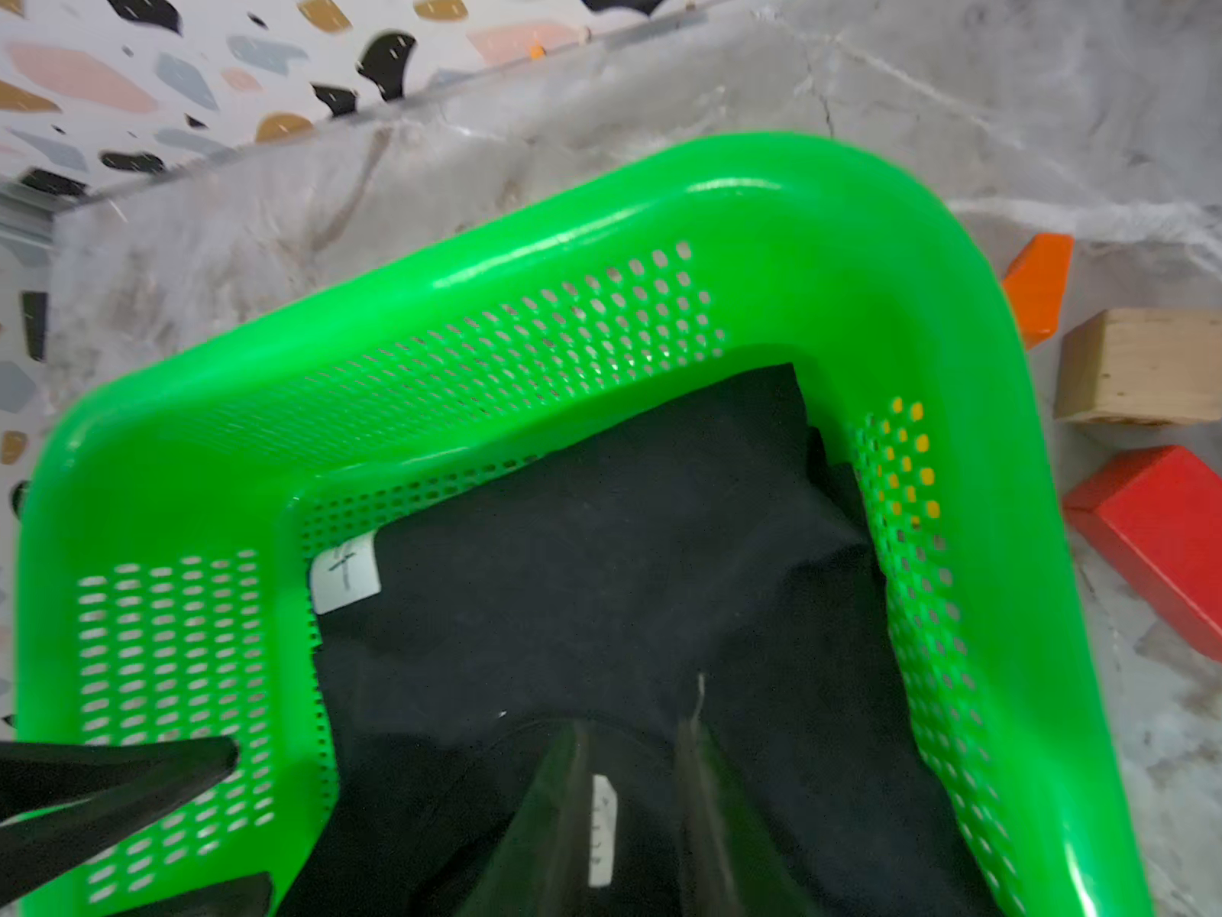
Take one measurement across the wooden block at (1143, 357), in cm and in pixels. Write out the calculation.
Actual size ≈ 3.1 cm
Edge pixels: (1142, 423), (1145, 309)
Size in the image = √((1145 − 1142)² + (423 − 309)²) = 114 px
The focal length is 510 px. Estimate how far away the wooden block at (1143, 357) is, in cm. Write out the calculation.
Depth = focal length × actual size ÷ size in the image = 510 × 3.1 ÷ 114 = 13.9 cm
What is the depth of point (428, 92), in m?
0.30
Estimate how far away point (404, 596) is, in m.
0.23
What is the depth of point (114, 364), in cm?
37.2
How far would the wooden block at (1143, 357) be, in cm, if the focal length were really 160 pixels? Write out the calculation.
Depth = focal length × actual size ÷ size in the image = 160 × 3.1 ÷ 114 = 4.4 cm
